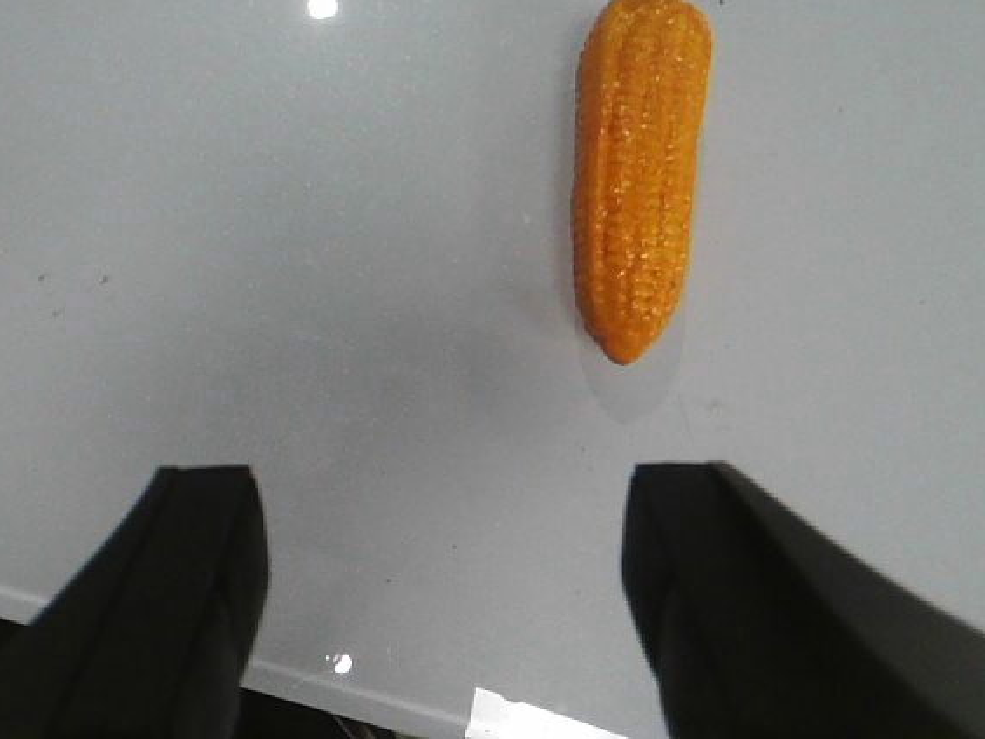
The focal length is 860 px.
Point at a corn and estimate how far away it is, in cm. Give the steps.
Pixel: (647, 51)
Edge pixels: (576, 168), (692, 181)
Size in the image = √((692 - 576)² + (181 - 168)²) = 117 px
True size ≈ 4.0 cm
Depth = focal length · true size / size in the image = 860 · 4.0 / 117 = 29.4 cm
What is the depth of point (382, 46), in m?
0.35
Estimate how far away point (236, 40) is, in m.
0.35
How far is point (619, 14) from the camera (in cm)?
30.9
